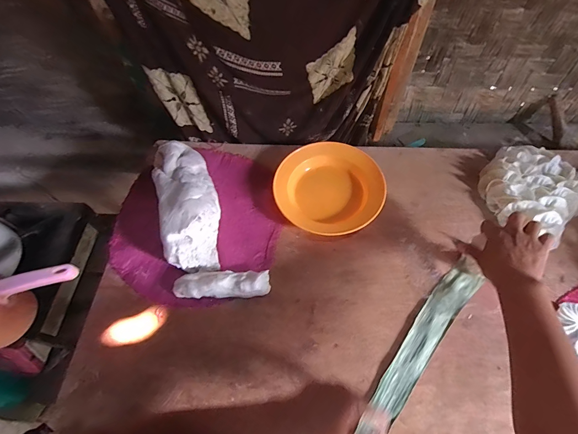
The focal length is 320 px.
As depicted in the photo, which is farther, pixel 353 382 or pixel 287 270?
pixel 287 270

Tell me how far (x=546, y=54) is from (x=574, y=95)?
0.166 m

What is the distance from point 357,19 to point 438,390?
23.76 inches

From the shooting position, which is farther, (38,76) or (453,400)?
(38,76)

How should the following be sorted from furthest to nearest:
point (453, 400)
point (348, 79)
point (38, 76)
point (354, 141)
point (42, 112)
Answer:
point (42, 112)
point (38, 76)
point (354, 141)
point (348, 79)
point (453, 400)

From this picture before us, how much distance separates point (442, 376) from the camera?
50.2cm

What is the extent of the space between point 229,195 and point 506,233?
19.71 inches

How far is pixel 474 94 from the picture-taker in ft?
2.628

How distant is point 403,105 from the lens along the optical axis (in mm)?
849

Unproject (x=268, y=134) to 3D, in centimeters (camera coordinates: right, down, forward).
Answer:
(-4.8, -19.8, 76.6)

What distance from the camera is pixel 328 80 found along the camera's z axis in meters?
0.626

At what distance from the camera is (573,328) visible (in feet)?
1.689

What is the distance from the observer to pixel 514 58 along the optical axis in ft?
2.351

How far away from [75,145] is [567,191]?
1.205m

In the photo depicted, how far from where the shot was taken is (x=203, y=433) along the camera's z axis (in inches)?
15.09

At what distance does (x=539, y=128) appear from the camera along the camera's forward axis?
2.730 ft

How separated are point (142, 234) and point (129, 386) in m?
0.271

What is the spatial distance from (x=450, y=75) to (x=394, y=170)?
299 mm

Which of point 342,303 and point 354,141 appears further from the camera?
point 354,141

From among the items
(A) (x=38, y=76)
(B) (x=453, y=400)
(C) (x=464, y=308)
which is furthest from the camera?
(A) (x=38, y=76)

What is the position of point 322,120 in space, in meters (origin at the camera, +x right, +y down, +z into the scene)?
(0.075, -0.215, 0.706)

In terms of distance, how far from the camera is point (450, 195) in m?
0.657

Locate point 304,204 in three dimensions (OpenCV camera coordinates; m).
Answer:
(0.031, -0.027, 0.655)
